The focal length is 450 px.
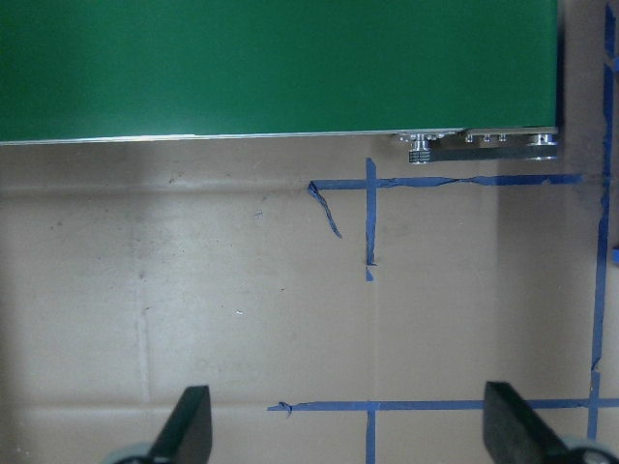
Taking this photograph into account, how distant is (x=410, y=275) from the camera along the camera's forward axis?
472 mm

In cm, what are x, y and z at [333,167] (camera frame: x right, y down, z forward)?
(2.2, -6.6, 46.3)

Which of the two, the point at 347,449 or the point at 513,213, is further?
the point at 347,449

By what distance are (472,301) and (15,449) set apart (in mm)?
536

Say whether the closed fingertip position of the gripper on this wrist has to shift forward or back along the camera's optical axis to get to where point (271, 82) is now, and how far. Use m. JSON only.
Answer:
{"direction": "forward", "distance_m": 0.228}

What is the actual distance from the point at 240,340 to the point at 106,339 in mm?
147

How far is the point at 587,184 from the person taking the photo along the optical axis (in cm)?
45.7

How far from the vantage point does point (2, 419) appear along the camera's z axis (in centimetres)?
50.4

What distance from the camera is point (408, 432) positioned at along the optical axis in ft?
1.61

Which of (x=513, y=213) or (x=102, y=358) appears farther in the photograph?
(x=102, y=358)

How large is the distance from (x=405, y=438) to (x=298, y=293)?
19.9cm

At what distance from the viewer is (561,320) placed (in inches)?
18.59

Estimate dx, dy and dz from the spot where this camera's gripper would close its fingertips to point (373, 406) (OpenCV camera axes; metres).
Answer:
(0.056, 0.132, 0.328)

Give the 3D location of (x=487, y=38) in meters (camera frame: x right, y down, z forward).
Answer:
(0.149, -0.164, 0.378)

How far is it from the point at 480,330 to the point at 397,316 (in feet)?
0.29

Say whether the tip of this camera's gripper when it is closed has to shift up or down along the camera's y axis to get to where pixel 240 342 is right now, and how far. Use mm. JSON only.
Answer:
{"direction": "down", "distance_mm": 62}

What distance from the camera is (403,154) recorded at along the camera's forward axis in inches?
18.10

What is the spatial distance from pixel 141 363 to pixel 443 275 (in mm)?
340

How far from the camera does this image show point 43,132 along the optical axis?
1.311 ft

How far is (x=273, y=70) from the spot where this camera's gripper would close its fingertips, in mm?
304

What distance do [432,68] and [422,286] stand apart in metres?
0.22

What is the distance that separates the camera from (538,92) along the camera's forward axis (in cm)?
38.1

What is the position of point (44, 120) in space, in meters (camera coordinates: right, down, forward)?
(-0.237, -0.100, 0.399)

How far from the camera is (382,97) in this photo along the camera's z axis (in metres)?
0.39
